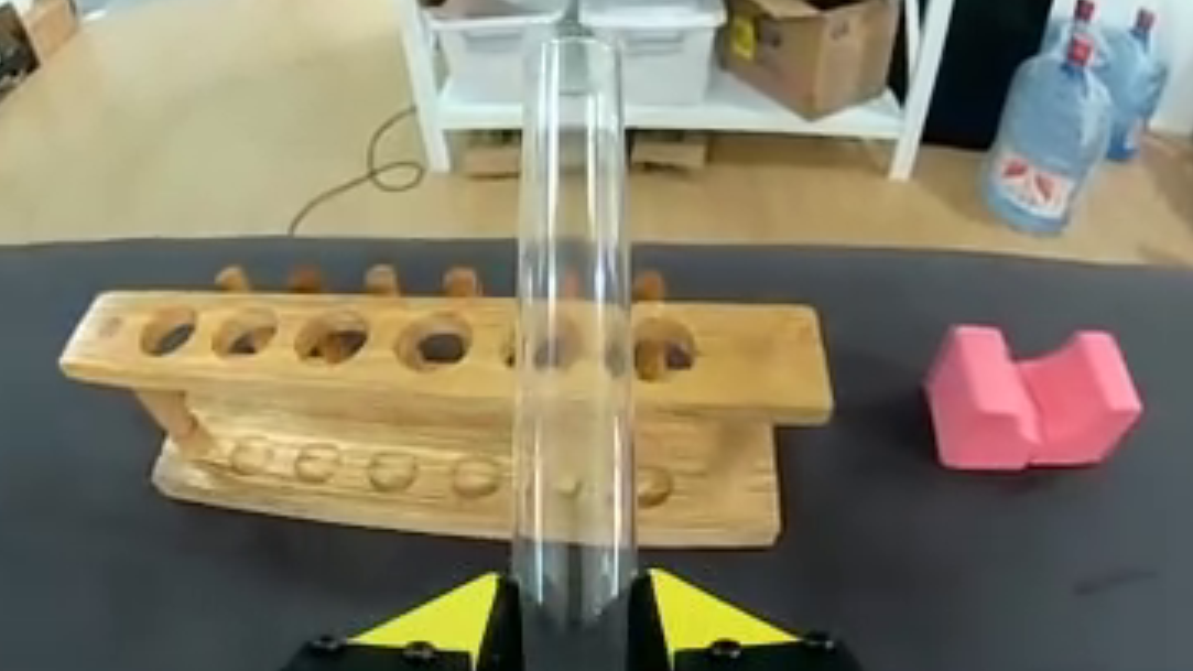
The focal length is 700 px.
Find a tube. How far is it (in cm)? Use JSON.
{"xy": [576, 533], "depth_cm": 9.9}
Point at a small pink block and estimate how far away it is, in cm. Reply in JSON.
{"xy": [986, 431], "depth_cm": 22.8}
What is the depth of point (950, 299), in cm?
30.6
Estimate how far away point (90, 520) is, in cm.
23.5
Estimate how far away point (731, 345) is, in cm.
18.2
